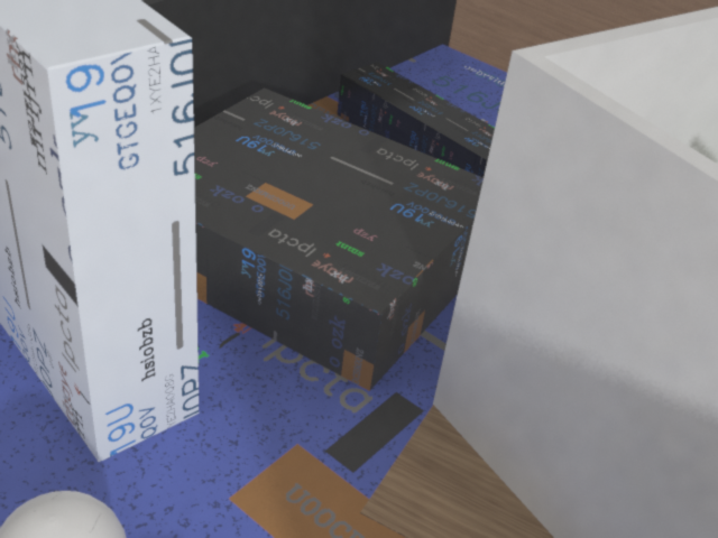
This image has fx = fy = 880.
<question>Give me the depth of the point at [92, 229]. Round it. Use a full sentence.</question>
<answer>The z-distance from the camera to the point at [92, 229] is 37 centimetres.</answer>
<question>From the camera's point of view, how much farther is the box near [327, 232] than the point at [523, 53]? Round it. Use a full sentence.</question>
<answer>The distance from the camera to the box near [327, 232] minus the distance to the point at [523, 53] comes out to 15 centimetres.</answer>
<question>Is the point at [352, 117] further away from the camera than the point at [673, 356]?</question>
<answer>Yes</answer>
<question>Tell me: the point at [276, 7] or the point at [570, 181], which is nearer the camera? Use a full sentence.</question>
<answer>For the point at [276, 7] versus the point at [570, 181], closer to the camera is the point at [570, 181].</answer>
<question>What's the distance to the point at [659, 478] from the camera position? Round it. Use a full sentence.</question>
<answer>The distance between the lens and the point at [659, 478] is 37 centimetres.</answer>
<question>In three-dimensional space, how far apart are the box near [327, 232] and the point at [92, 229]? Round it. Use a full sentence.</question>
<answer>The distance of the box near [327, 232] from the point at [92, 229] is about 18 centimetres.</answer>
